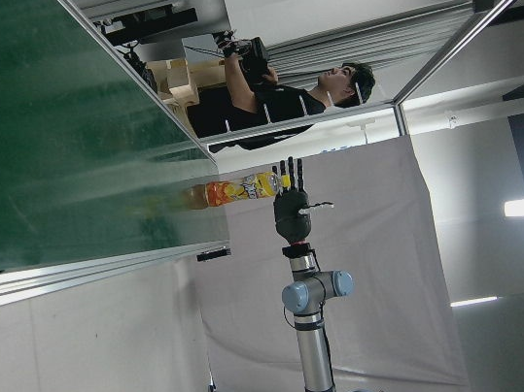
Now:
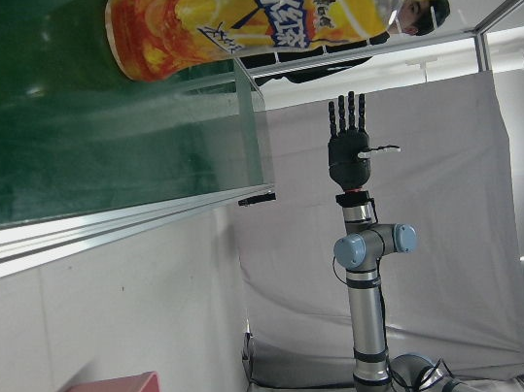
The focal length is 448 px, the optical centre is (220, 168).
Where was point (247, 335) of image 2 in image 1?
[210, 387]
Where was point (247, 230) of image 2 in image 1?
[207, 285]
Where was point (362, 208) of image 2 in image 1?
[305, 258]
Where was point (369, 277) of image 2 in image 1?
[313, 319]
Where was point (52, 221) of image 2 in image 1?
[74, 261]
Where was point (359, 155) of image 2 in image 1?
[299, 212]
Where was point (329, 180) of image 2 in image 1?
[276, 235]
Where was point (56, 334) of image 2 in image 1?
[44, 371]
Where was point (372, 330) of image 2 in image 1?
[320, 368]
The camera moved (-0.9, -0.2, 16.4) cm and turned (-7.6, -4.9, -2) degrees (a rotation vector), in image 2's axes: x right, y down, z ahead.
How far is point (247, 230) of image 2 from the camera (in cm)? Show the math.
In image 1: (207, 285)
Lens distortion: small
With the camera's turn undone = (207, 285) rotated by (7.6, 4.9, 2) degrees = (242, 223)
Disparity in y = 223 − 230 = -7 px, too small to triangulate
Depth by eye ≈ 164.7 cm
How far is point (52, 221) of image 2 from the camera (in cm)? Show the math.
In image 1: (74, 261)
Lens distortion: small
With the camera's turn undone = (74, 261) rotated by (7.6, 4.9, 2) degrees = (116, 195)
Disparity in x = 116 − 52 = 64 px
Pixels from centre = 116 − 220 = -104 px
Depth = (focal length × move right − pixels from centre × move ahead) ÷ disparity = (448 × (-0.9) − (-104) × 16.4) ÷ 64 = (-403.2 − (-1705.6)) ÷ 64 = 1302.4 ÷ 64 = 20.4 cm
